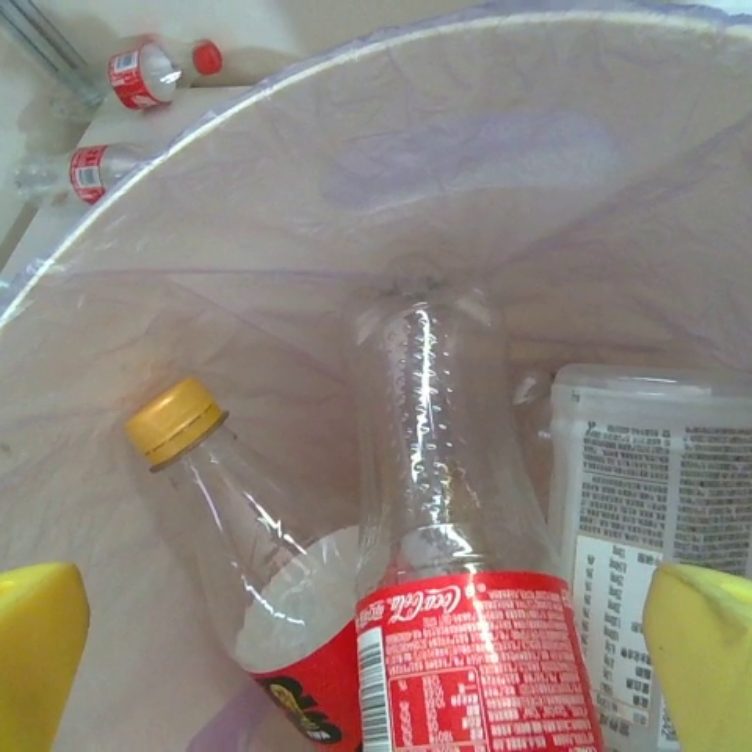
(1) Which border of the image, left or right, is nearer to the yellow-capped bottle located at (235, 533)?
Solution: left
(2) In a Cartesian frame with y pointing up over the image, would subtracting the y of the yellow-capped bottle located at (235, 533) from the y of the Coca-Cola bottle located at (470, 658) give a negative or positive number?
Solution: negative
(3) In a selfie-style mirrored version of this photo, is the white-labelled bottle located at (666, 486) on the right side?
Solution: no
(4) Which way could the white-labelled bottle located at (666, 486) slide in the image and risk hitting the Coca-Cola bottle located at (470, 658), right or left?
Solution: left
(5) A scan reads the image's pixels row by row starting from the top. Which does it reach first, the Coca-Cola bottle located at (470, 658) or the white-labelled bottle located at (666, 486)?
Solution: the white-labelled bottle
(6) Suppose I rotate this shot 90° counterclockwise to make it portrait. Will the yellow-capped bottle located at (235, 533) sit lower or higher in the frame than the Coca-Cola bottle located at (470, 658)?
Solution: lower
